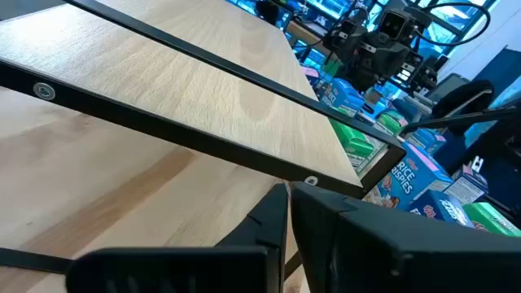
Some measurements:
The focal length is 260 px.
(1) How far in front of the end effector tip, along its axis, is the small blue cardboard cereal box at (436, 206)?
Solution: 20.6 cm
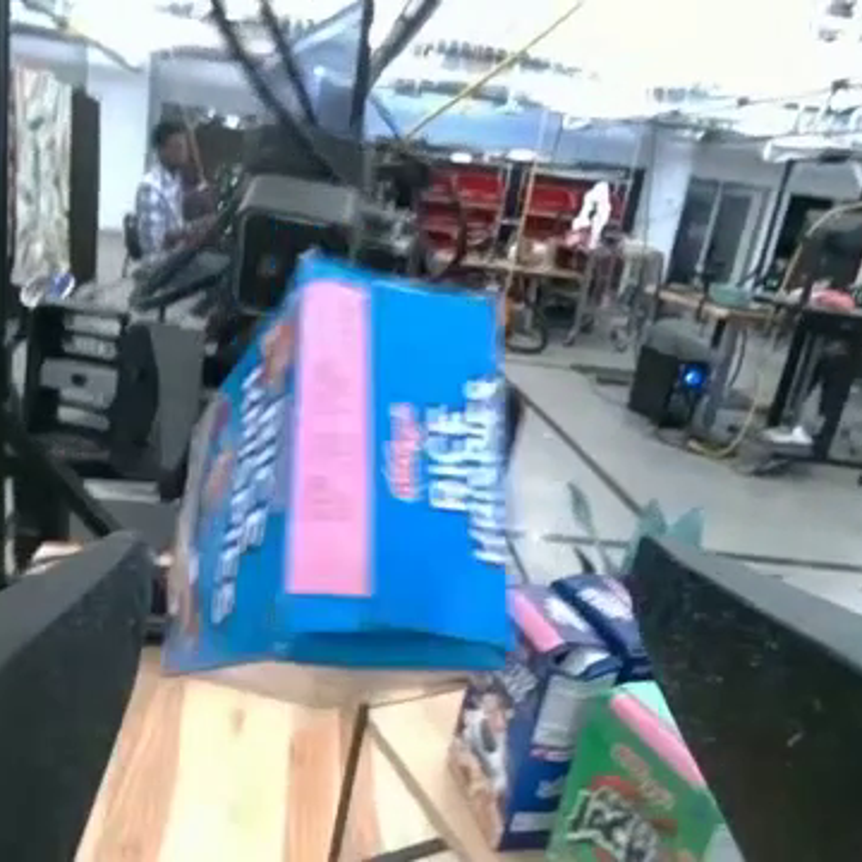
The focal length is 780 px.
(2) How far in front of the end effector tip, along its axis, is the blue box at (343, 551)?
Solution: 1.7 cm
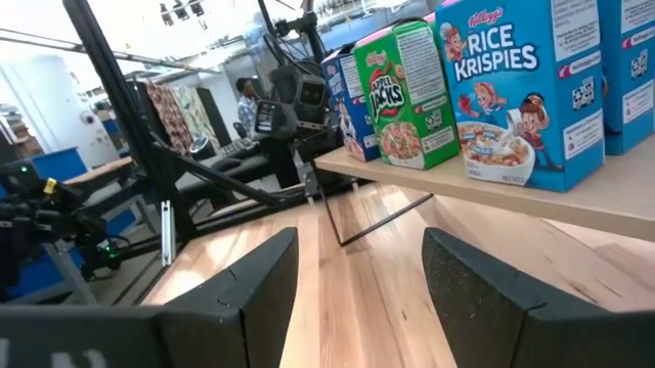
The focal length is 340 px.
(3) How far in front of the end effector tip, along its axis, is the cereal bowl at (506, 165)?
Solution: 12.3 cm
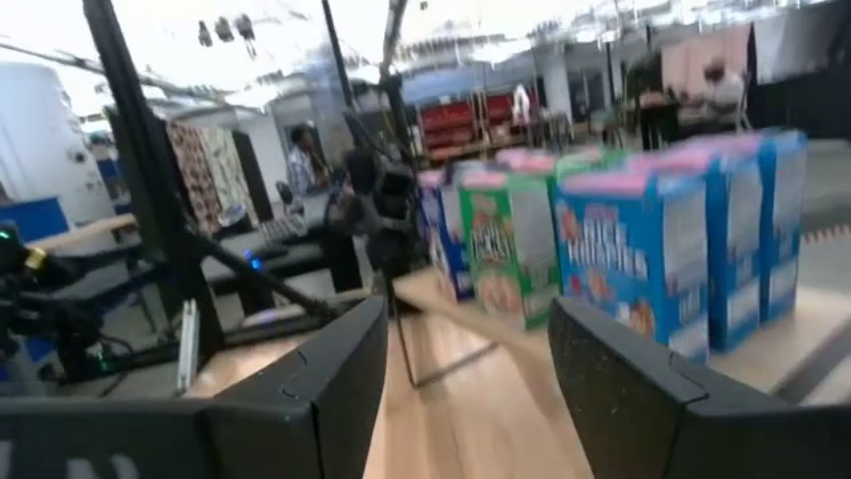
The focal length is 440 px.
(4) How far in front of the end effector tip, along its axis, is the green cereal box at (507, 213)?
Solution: 23.0 cm
